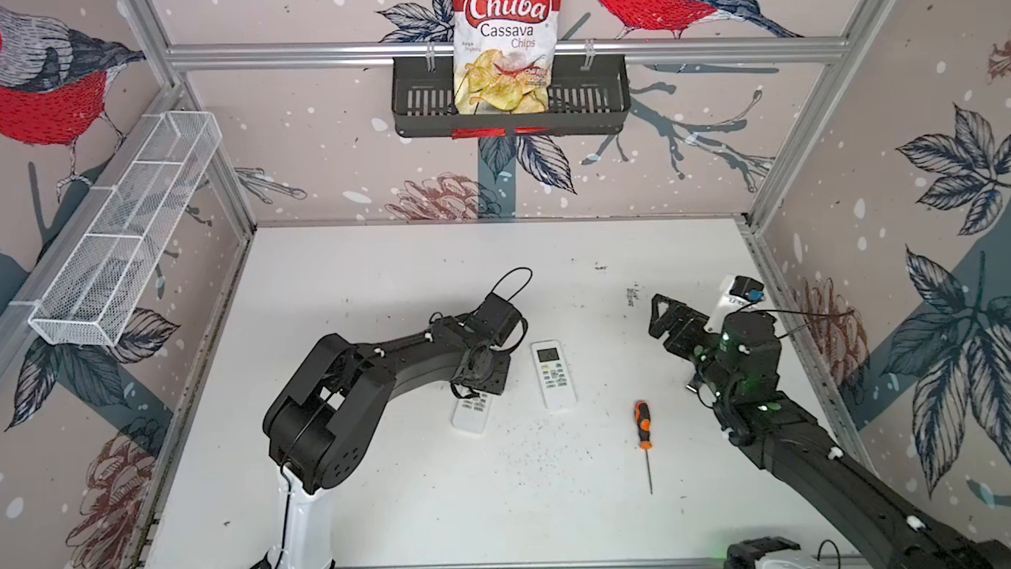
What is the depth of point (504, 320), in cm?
80.4
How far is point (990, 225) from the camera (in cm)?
69.3
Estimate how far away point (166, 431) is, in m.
0.966
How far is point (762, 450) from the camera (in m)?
0.604
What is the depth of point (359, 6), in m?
0.916
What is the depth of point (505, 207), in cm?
125.7
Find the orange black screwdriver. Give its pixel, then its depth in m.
(641, 414), 0.913 m
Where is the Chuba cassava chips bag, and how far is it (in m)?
(504, 10), 0.841 m
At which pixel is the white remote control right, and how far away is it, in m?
(558, 390), 0.949 m
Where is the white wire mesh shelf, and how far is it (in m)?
(91, 301), 0.707 m
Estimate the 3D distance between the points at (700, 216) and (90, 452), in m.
1.274
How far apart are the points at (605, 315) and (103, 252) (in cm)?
85.9
